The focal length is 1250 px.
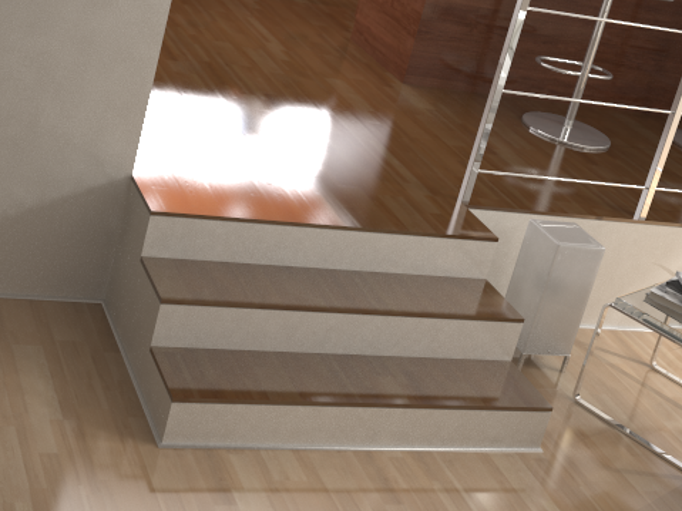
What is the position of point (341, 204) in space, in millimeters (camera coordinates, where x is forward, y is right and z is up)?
(4134, -1, 169)

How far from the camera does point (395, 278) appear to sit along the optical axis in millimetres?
4101

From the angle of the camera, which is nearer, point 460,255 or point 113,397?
point 113,397

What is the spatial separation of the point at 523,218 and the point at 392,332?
88cm

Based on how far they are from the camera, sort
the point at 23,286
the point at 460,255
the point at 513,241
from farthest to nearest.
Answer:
1. the point at 513,241
2. the point at 460,255
3. the point at 23,286

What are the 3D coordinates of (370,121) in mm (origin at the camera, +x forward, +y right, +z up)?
(5001, 121, 531)

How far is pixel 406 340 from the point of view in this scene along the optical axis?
13.0 ft

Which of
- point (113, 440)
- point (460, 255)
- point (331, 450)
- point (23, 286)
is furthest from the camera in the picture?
point (460, 255)

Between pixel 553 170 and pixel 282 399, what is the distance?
1.92 metres

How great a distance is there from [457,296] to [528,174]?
98 centimetres

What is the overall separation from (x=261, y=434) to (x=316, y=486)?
8.1 inches

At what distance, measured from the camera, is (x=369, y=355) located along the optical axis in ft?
12.9

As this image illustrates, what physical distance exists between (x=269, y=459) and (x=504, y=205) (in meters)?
1.43

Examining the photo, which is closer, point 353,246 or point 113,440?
point 113,440

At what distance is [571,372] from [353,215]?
1.02m

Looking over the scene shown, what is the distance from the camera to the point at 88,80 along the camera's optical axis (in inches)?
145

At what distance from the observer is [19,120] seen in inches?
144

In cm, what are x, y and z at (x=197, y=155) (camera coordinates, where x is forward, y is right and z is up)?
(418, -48, 33)

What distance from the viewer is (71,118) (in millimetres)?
3723

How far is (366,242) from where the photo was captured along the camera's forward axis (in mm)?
4038

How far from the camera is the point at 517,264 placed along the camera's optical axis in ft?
14.6

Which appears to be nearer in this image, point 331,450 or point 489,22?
point 331,450

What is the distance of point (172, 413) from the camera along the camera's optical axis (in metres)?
3.44
